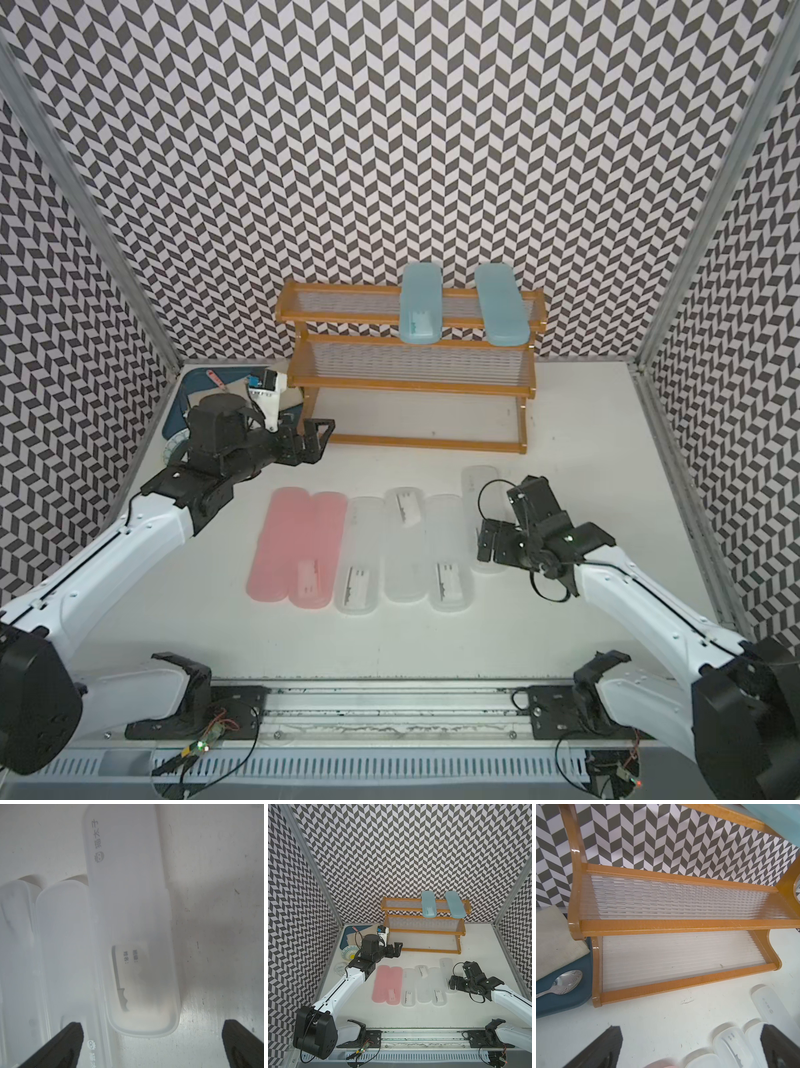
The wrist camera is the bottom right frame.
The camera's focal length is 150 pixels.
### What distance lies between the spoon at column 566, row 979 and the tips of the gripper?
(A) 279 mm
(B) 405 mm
A

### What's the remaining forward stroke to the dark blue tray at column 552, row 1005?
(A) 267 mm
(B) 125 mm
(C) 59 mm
B

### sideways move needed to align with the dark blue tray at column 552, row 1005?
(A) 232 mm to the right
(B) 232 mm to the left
B

